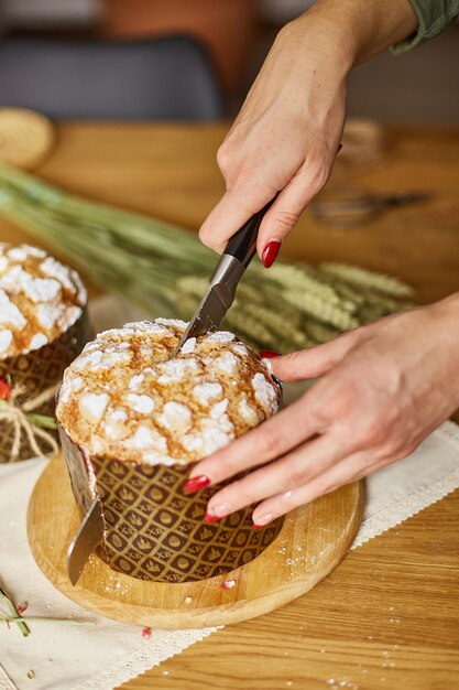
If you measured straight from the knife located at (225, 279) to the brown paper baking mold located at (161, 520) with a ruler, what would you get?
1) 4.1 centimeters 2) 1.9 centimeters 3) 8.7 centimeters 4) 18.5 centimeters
4
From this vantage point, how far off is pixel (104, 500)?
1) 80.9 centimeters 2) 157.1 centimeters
1
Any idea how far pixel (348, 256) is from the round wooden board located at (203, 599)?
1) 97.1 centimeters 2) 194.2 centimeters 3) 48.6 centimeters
3
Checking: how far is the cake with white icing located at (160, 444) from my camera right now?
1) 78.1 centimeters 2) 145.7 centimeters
1
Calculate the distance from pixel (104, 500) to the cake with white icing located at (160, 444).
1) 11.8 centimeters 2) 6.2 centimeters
2
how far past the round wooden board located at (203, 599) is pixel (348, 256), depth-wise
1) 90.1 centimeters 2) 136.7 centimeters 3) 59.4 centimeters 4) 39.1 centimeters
4
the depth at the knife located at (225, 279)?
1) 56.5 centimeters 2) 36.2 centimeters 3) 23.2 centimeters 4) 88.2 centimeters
4
